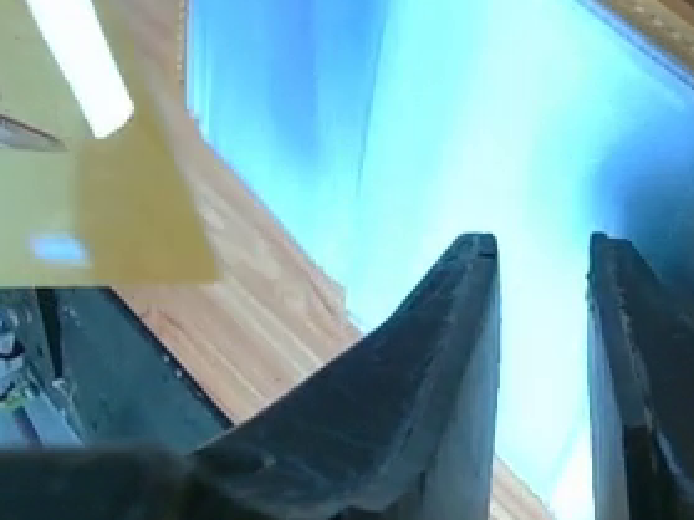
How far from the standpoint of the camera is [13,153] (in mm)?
176

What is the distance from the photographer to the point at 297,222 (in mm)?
220

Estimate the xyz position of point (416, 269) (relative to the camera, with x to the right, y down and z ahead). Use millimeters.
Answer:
(13, 2, 189)

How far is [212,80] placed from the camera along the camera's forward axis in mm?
226

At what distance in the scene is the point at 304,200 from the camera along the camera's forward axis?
213mm

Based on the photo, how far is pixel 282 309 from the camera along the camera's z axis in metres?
0.275

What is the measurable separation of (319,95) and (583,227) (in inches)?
2.45

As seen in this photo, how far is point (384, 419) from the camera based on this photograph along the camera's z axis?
0.086 m

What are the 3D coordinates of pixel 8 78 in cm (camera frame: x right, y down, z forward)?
(-4.8, -2.7, 16.4)

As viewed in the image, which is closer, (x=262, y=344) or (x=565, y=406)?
(x=565, y=406)

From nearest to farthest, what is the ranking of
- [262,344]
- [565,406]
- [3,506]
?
[3,506]
[565,406]
[262,344]

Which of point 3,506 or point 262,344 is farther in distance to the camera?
point 262,344

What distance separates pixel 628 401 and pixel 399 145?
0.096 metres

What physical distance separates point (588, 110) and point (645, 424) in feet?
0.221

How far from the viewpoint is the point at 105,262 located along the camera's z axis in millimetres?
194

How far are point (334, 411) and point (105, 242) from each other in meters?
0.110

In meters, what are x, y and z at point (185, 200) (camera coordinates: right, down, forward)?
(-0.025, -0.010, 0.180)

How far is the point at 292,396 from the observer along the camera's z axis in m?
0.093

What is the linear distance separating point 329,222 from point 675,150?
91 mm

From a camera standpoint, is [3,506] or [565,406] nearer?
[3,506]

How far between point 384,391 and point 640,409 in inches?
0.84

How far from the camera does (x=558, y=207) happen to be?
15.2cm

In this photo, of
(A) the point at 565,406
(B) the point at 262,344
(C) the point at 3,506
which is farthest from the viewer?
(B) the point at 262,344
